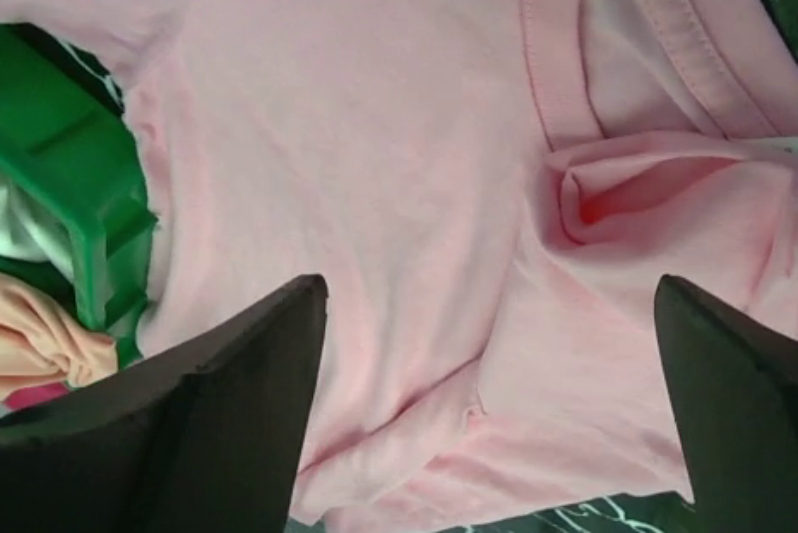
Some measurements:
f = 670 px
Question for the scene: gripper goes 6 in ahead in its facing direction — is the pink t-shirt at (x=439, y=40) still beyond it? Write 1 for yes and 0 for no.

0

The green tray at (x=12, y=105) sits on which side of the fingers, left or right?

left

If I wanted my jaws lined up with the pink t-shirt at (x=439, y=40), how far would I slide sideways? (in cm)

left by 1.6 cm

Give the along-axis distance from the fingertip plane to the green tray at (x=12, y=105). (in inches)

6.4 in

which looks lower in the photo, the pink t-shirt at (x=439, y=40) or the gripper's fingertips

the gripper's fingertips

